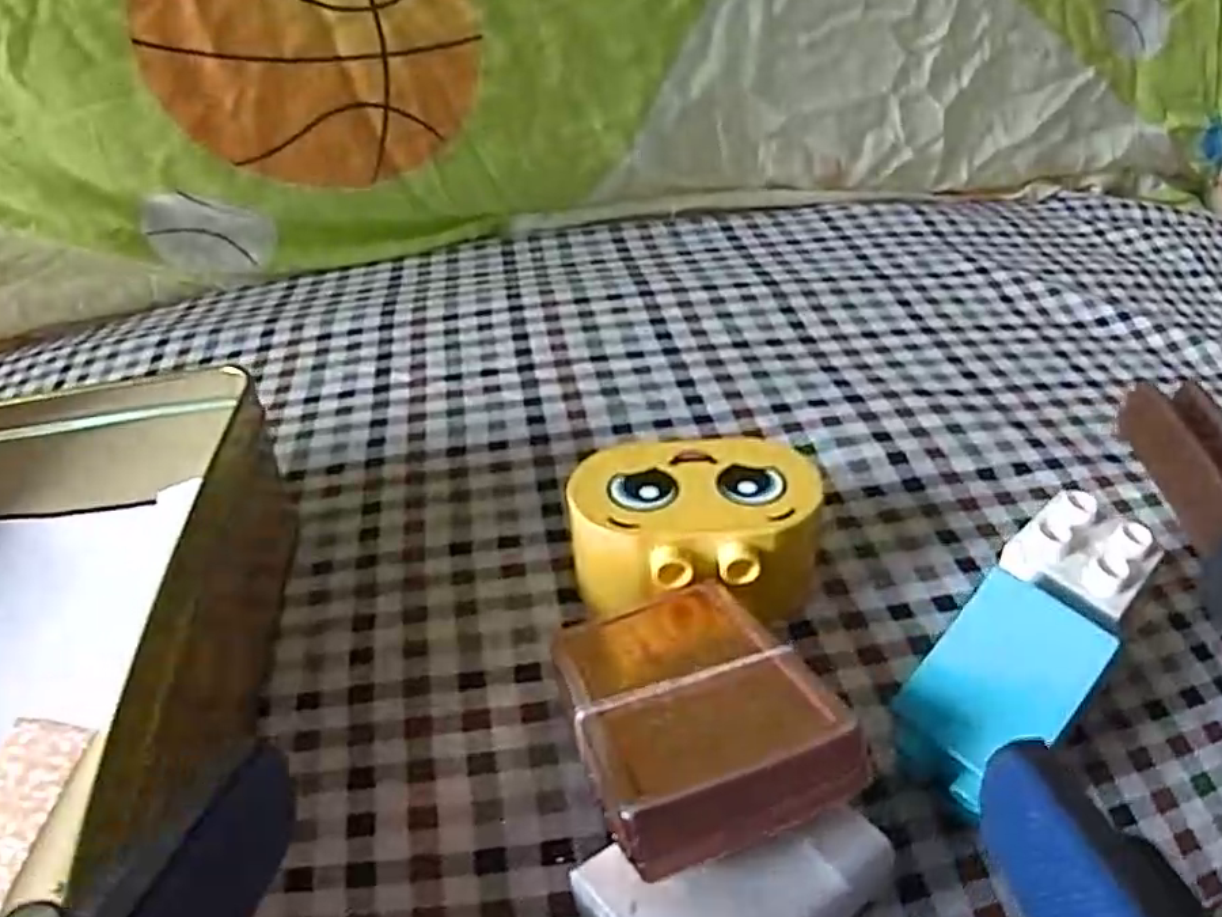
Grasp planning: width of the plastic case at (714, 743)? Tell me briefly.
For the plastic case at (714, 743), the width is 1.7 in.
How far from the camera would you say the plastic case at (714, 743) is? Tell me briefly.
Along the camera's viewing axis, the plastic case at (714, 743) is 5.2 in out.
